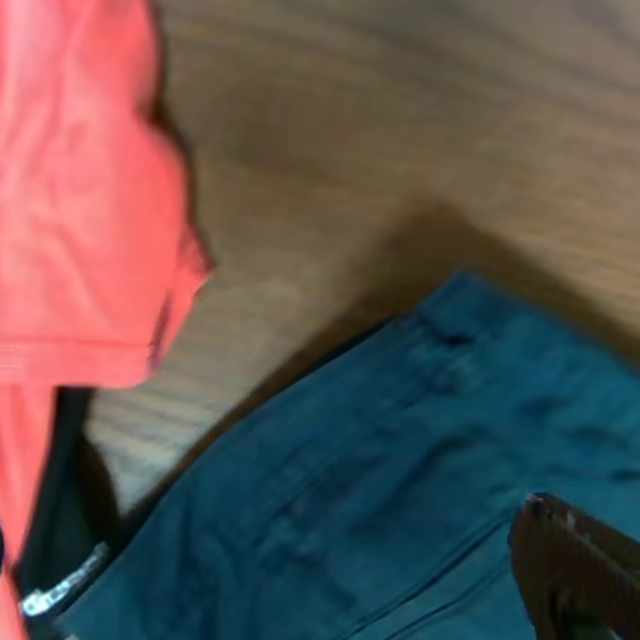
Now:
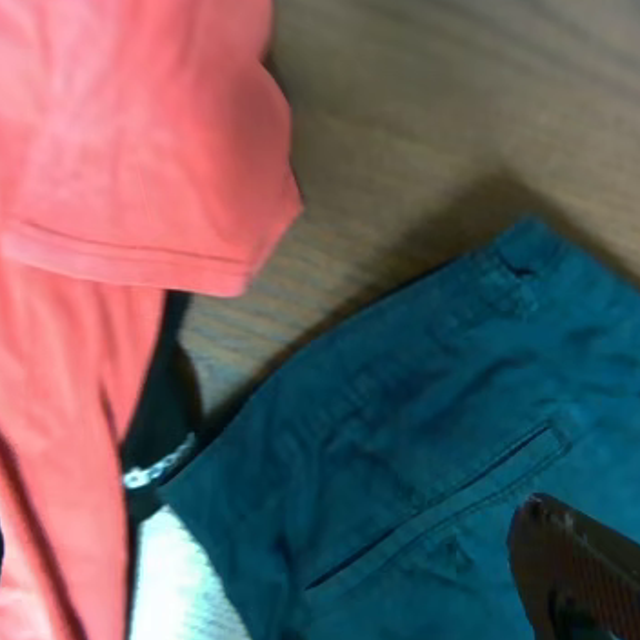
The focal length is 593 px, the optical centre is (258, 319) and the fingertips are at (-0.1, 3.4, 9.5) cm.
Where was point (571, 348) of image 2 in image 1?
[526, 423]
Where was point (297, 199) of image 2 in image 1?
[201, 265]
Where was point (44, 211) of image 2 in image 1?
out of view
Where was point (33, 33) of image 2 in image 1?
out of view
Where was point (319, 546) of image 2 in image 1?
out of view
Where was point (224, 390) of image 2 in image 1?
[143, 485]
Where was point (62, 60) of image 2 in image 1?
out of view
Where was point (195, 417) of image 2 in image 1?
[107, 522]
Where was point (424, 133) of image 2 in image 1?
[346, 175]
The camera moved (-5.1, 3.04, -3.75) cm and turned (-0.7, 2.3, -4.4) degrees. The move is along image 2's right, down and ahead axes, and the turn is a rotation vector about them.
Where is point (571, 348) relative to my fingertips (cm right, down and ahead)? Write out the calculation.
Same point in image 1: (526, 423)
Lens distortion: small
With the camera's turn undone = (526, 423) rotated by (0.7, -2.3, 4.4) degrees = (489, 433)
Parallax in y = 433 - 348 = 85 px
Pixels from centre = 433 - 319 = 114 px
Depth = (focal length * move down - pixels from centre * move ahead) / parallax = (593 * 3.04 - 114 * (-3.75)) / 85 = (1802.72 - (-427.5)) / 85 = 2230.22 / 85 = 26.2 cm
Right of the camera = (x - centre x) * depth / focal length = (571 - 258) * 26.2 / 593 = 13.8 cm
Down from the camera = (y - centre y) * depth / focal length = (348 - 319) * 26.2 / 593 = 1.3 cm
From the fingertips = (right, down, depth) - fingertips = (13.8, 1.3, 26.2) - (-0.1, 3.4, 9.5) = (13.9, -2.1, 16.7) cm
Would the fingertips close on that exact spot? no
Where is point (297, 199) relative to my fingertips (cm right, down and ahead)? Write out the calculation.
Same point in image 1: (201, 265)
Lens distortion: small
With the camera's turn undone = (201, 265) rotated by (0.7, -2.3, 4.4) degrees = (181, 252)
Parallax in x = 181 - 297 = -116 px
Pixels from centre = 181 - 258 = -77 px
Depth = (focal length * move right - pixels from centre * move ahead) / parallax = (593 * (-5.1) - (-77) * (-3.75)) / (-116) = (-3024.3 - 288.75) / (-116) = -3313.05 / (-116) = 28.6 cm
Right of the camera = (x - centre x) * depth / focal length = (297 - 258) * 28.6 / 593 = 1.9 cm
Down from the camera = (y - centre y) * depth / focal length = (199 - 319) * 28.6 / 593 = -5.8 cm
From the fingertips = (right, down, depth) - fingertips = (1.9, -5.8, 28.6) - (-0.1, 3.4, 9.5) = (2.0, -9.2, 19.1) cm
Would the fingertips close on that exact spot? no
